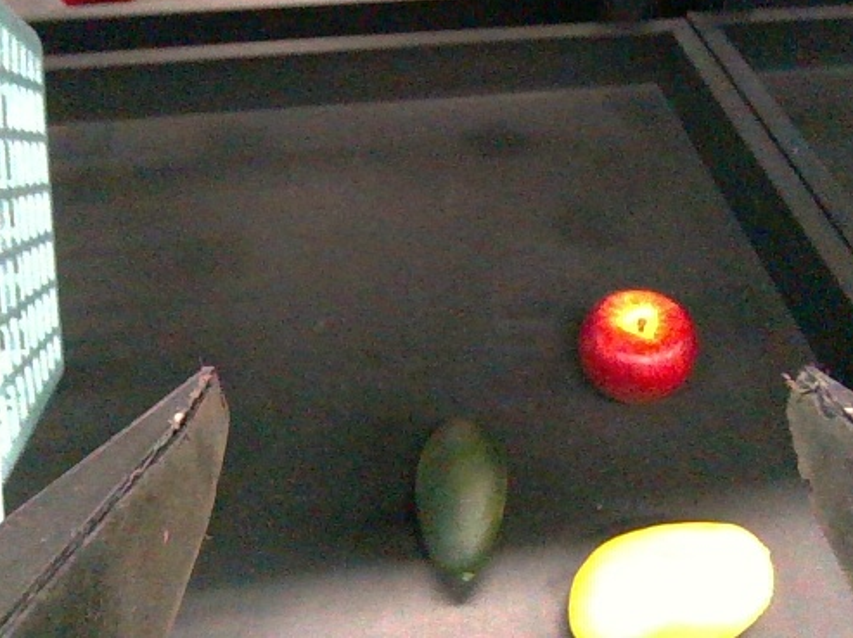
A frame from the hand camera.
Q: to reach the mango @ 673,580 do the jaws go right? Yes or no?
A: yes
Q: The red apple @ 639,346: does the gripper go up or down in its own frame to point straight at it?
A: down
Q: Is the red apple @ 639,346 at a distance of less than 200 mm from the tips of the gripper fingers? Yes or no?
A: no
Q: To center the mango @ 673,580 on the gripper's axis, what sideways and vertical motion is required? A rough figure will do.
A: 12 cm right; 29 cm down
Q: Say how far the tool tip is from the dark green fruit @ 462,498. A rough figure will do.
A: 34 cm
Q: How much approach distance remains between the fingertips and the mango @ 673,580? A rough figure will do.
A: 16 cm
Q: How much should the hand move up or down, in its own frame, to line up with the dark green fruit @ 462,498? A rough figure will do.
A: 27 cm down
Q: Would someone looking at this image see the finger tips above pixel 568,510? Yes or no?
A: yes
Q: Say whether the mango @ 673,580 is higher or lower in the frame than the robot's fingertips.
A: lower
